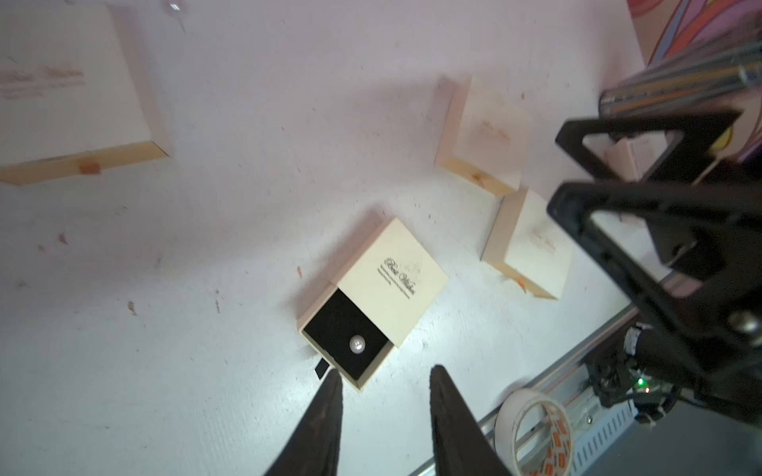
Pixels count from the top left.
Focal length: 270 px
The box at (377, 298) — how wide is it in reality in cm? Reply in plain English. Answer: From the image, the width of the box at (377, 298) is estimated at 8.1 centimeters.
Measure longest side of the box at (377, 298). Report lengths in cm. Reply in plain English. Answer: The longest visible dimension of the box at (377, 298) is 12.5 centimeters.
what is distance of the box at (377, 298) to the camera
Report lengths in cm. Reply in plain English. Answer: Measured from the camera, the box at (377, 298) is 23.2 centimeters away.
